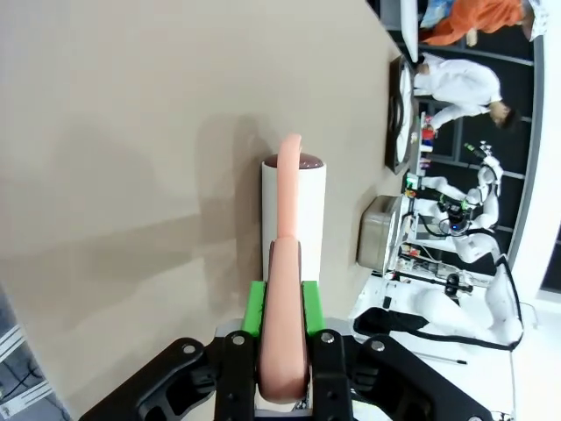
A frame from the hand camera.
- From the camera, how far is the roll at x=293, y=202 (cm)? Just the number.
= 16.5
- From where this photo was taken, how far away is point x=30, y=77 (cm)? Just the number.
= 8.0
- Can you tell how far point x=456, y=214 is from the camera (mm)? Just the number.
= 1132
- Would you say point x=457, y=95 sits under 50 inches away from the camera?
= no
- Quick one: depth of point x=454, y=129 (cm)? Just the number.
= 433.9
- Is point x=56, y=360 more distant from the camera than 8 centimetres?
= yes
